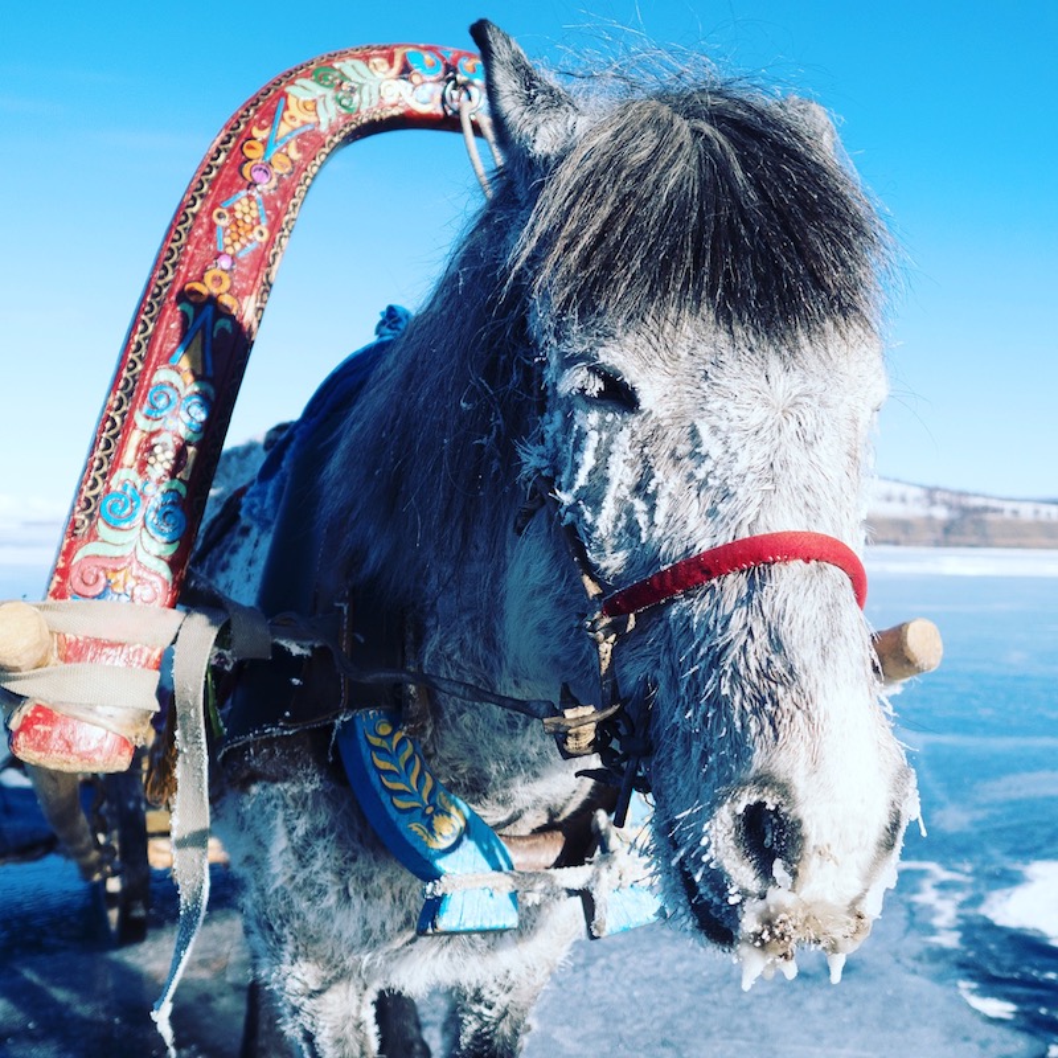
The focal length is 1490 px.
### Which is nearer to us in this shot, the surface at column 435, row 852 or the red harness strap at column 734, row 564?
red harness strap at column 734, row 564

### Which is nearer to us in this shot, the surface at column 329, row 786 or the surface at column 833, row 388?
surface at column 833, row 388

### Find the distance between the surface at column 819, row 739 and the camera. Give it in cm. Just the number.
84.1

